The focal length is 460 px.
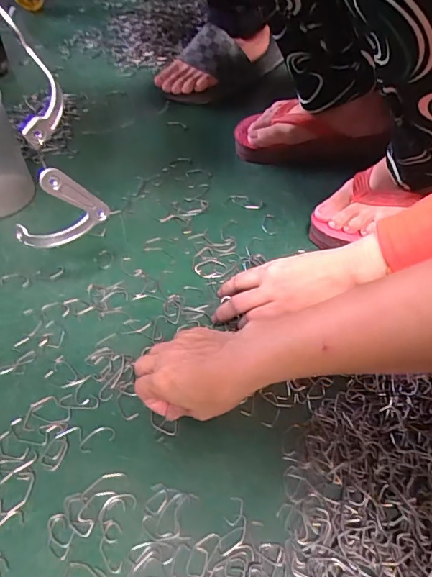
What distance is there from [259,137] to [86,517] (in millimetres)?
513

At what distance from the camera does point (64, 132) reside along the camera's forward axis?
712mm

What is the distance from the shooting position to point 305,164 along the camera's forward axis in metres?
0.670

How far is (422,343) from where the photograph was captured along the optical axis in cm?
26.9

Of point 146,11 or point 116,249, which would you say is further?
point 146,11

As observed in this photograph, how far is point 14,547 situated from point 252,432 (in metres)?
0.208

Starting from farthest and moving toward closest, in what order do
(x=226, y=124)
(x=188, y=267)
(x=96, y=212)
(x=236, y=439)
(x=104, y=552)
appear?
(x=226, y=124) > (x=188, y=267) > (x=96, y=212) > (x=236, y=439) > (x=104, y=552)

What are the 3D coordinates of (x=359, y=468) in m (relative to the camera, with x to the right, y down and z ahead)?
(0.120, 0.150, 0.371)

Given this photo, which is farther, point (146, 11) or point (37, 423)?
point (146, 11)

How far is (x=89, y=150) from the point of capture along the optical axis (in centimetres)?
68.5

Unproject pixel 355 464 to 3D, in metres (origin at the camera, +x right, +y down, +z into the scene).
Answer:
(0.117, 0.148, 0.374)

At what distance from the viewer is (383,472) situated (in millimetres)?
368

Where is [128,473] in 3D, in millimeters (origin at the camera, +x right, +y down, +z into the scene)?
(-74, 156, 381)

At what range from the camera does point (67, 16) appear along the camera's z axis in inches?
38.82

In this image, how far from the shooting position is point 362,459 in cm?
37.6

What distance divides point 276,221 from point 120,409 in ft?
1.002

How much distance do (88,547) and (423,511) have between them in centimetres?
26.2

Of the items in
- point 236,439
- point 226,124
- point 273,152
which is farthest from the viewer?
point 226,124

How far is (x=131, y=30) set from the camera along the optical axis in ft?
3.094

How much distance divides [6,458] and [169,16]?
0.941 metres

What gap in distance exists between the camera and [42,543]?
0.349 m

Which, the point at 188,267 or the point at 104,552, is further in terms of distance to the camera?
the point at 188,267

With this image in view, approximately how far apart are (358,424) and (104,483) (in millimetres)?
224
